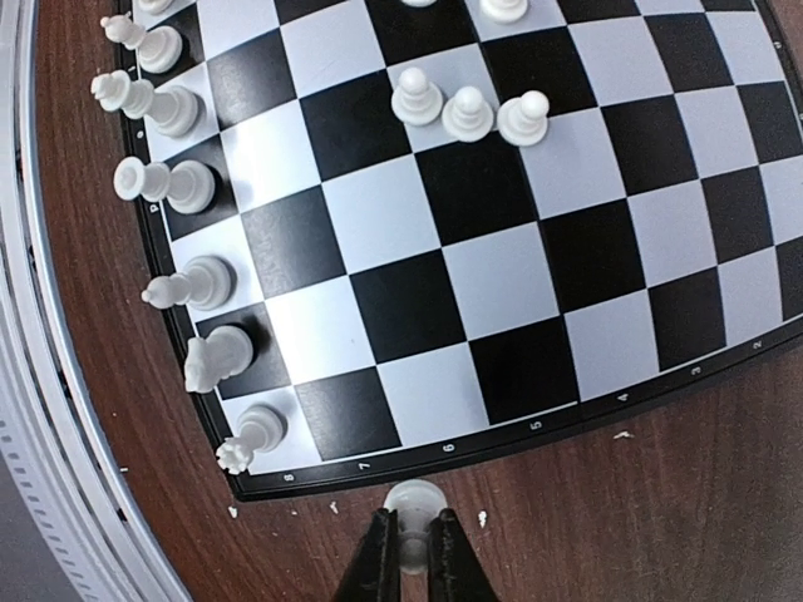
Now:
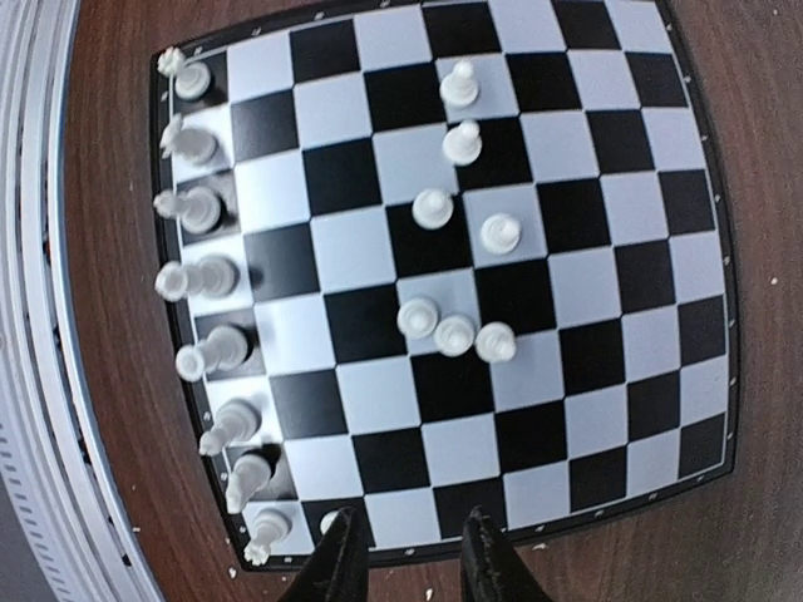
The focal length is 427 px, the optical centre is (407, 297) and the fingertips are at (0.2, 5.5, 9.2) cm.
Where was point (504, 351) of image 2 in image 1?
[535, 125]
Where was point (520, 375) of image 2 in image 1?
[562, 166]
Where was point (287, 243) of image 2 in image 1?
[255, 57]
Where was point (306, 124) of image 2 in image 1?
out of view
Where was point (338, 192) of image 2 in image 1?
out of view
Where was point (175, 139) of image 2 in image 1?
out of view
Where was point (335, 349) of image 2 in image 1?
[319, 162]
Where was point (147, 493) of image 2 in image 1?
[129, 419]
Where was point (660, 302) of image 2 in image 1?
[714, 80]
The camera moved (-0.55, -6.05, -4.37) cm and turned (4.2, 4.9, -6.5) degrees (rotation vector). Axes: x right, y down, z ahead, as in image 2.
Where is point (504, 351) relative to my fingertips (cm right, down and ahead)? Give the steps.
Same point in image 1: (535, 125)
Lens distortion: large, but it has little effect on this depth
Without the rotation = (535, 125) rotated by (-4.2, -4.9, 6.5) degrees = (509, 176)
Parallax in y = 176 − 351 = -175 px
Pixels from centre = 176 − 297 = -121 px
Depth = (focal length × move down − pixels from centre × move ahead) ÷ parallax = (427 × (-6.05) − (-121) × (-4.37)) ÷ (-175) = (-2583.35 − 528.77) ÷ (-175) = -3112.12 ÷ (-175) = 17.8 cm
Right of the camera = (x − centre x) × depth ÷ focal length = (504 − 407) × 17.8 ÷ 427 = 4.0 cm
Down from the camera = (y − centre y) × depth ÷ focal length = (351 − 297) × 17.8 ÷ 427 = 2.3 cm
From the fingertips = (right, down, depth) − fingertips = (4.0, 2.3, 17.8) − (0.2, 5.5, 9.2) = (3.8, -3.2, 8.6) cm
Between the fingers? no
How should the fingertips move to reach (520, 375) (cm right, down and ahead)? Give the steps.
Same point in image 1: (562, 166)
Lens distortion: large, but it has little effect on this depth
Without the rotation = (562, 166) rotated by (-4.2, -4.9, 6.5) degrees = (531, 218)
Parallax in y = 218 − 375 = -157 px
Pixels from centre = 218 − 297 = -79 px
Depth = (focal length × move down − pixels from centre × move ahead) ÷ parallax = (427 × (-6.05) − (-79) × (-4.37)) ÷ (-157) = (-2583.35 − 345.23) ÷ (-157) = -2928.58 ÷ (-157) = 18.7 cm
Right of the camera ≈ 5.1 cm
Down from the camera ≈ 3.5 cm
From the fingertips = (right, down, depth) − fingertips = (5.1, 3.5, 18.7) − (0.2, 5.5, 9.2) = (4.9, -2.0, 9.5) cm
Between the fingers? no
